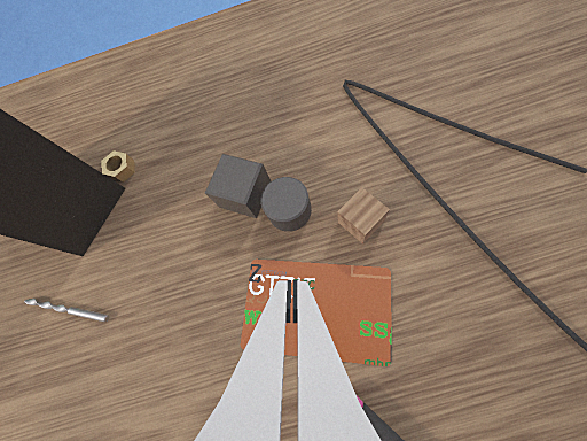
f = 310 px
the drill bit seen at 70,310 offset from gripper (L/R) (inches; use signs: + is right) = -5.7
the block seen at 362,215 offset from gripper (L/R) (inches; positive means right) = 1.6
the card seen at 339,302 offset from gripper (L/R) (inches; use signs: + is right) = 1.1
